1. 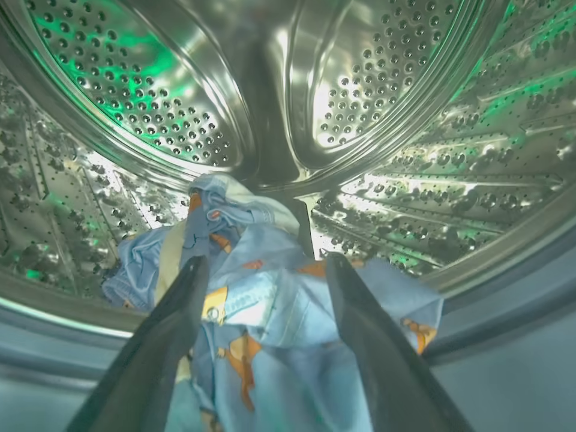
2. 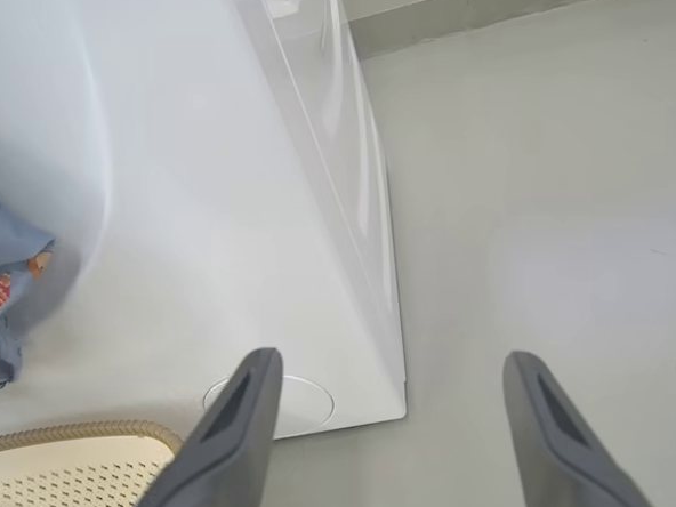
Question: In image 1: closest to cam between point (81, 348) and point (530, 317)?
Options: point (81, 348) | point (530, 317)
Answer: point (530, 317)

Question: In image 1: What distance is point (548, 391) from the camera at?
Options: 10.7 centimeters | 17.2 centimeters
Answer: 10.7 centimeters

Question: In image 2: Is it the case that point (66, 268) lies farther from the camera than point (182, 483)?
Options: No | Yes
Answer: Yes

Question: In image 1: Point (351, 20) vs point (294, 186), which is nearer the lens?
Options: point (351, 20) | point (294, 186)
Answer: point (351, 20)

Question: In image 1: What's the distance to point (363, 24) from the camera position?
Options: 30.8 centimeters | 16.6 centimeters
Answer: 30.8 centimeters

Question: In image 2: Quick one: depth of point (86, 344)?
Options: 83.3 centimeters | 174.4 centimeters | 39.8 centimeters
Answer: 39.8 centimeters

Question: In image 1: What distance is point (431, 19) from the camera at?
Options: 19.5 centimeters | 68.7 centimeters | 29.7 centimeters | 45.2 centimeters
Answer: 29.7 centimeters

